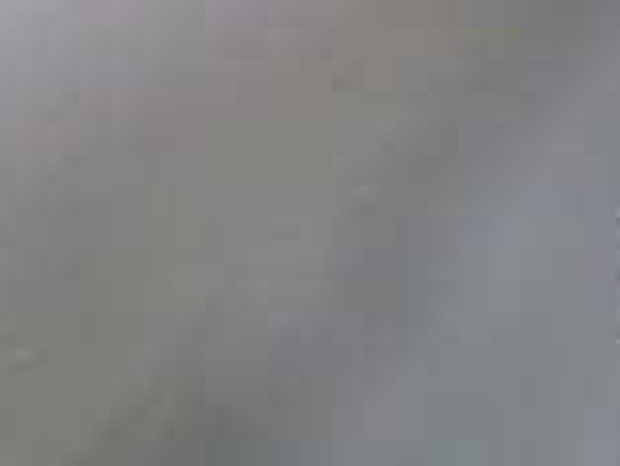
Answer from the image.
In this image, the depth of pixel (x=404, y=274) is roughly 6 inches.
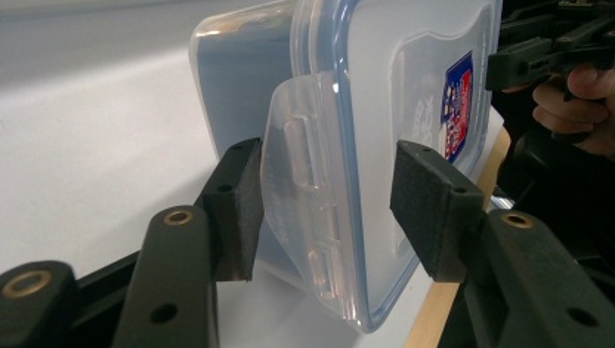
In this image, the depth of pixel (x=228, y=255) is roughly 3 inches.
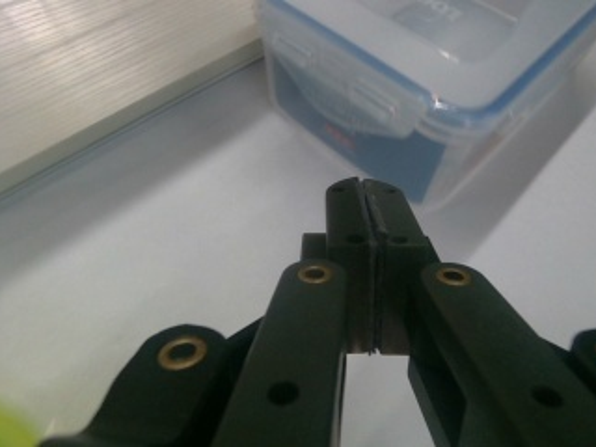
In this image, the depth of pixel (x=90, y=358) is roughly 6 inches.
